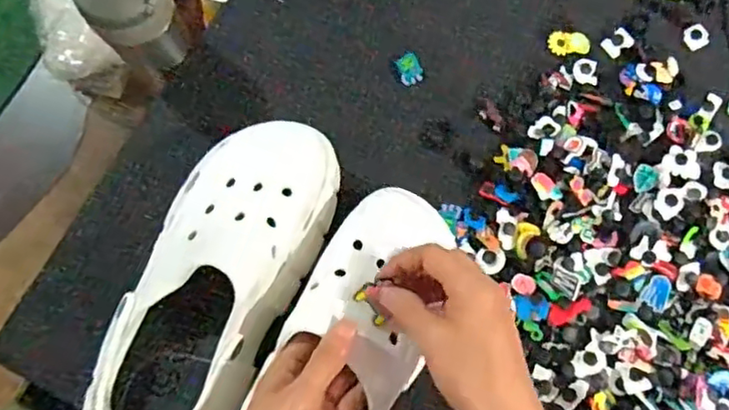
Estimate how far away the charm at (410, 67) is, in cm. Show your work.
Edges: (403, 54), (416, 84)
Real size ≈ 3.2 cm
Size in the image = √((416 − 403)² + (84 − 54)²) = 33 px
Focal length ≈ 600 px
Distance from the camera = focal length × real size ÷ size in the image = 600 × 3.2 ÷ 33 = 58.2 cm
